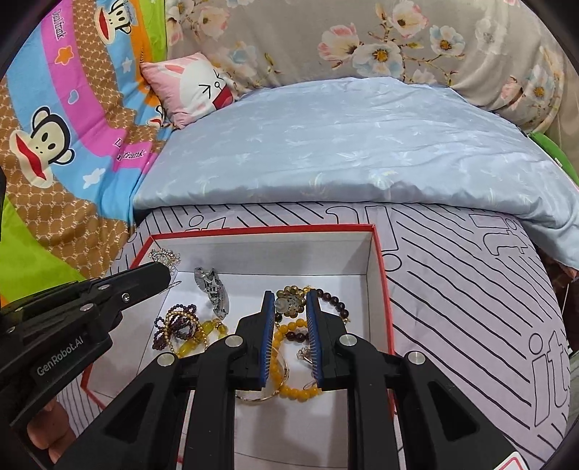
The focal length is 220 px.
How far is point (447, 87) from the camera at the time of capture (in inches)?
24.59

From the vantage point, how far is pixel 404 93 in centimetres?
60.3

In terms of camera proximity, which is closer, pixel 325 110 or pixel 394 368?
pixel 394 368

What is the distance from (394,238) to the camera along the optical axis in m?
0.235

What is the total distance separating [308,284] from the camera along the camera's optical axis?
8.46 inches

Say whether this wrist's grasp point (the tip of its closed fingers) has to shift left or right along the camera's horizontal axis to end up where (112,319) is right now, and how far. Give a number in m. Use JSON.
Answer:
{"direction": "left", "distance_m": 0.080}

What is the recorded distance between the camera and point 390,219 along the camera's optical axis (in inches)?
10.07

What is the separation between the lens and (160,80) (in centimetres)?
56.6

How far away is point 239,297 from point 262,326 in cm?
13.5

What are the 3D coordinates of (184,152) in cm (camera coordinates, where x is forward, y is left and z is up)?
(46.3, 25.4, 21.8)

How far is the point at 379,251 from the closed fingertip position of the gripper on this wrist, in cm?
7.2

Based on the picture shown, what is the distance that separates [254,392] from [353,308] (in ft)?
0.367

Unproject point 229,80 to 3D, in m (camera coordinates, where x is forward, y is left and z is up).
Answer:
(0.812, 0.282, 0.758)

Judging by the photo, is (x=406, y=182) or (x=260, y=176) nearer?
(x=406, y=182)

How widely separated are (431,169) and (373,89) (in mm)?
633

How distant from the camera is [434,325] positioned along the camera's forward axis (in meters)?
0.159

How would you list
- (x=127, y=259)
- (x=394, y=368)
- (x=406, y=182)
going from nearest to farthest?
(x=394, y=368) < (x=406, y=182) < (x=127, y=259)

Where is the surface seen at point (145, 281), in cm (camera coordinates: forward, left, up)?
(10.9, 8.4, -2.2)

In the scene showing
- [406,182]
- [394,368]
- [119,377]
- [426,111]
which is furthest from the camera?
[426,111]

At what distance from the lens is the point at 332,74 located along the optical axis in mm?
760

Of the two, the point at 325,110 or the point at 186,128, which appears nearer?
the point at 325,110

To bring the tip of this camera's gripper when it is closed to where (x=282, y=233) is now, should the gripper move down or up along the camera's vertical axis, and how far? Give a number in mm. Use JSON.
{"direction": "up", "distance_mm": 45}

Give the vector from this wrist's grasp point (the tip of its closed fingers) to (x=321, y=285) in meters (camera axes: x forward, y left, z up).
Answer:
(0.083, -0.028, -0.004)

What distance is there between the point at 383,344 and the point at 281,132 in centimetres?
43.1

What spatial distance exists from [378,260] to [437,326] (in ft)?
0.299

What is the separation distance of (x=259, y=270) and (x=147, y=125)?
0.662 metres

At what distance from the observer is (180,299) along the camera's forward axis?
22.7cm
